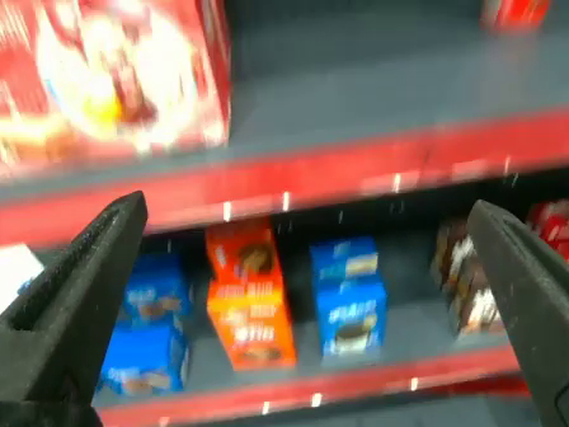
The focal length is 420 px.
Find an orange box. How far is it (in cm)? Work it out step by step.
Location: (247, 309)
Opposite edges: (215, 327), (290, 321)
Size in the image = sqrt((290 - 215)**2 + (327 - 321)**2) = 75 px
Physical size ~ 10.3 cm
Distance from the camera = focal length * physical size / size in the image = 420 * 10.3 / 75 = 57.7 cm
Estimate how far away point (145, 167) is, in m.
0.353
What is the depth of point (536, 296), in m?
0.091
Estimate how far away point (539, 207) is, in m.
0.653
